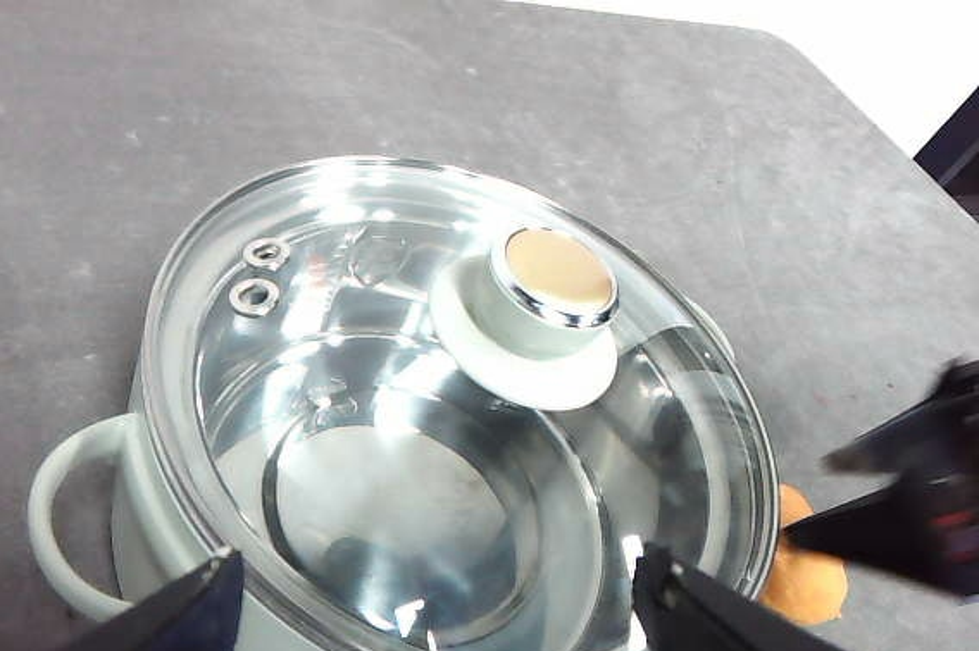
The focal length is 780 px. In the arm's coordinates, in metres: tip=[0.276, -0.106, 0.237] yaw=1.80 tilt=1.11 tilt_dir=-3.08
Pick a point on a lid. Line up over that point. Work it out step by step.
Lid: at (462, 415)
Where the gripper would land: below the picture
Error right in the picture ≈ 0.070 m
Error up in the picture ≈ 0.204 m
Picture right, in the arm's axes = (cos(yaw), sin(yaw)) = (cos(1.80), sin(1.80)) = (-0.227, 0.974)
Picture up, in the arm's axes = (-sin(yaw), cos(yaw)) = (-0.974, -0.227)
Move = error right * picture right + error up * picture up = 0.070 * (-0.227, 0.974) + 0.204 * (-0.974, -0.227) = (-0.215, 0.022) m
New position = tip + move = (0.276, -0.106) + (-0.215, 0.022) = (0.061, -0.084) m
Length of the move = sqrt((-0.215)^2 + 0.022^2) = 0.216 m
Already lined up (within 0.02 m)? 0.216 >= 0.02, so no
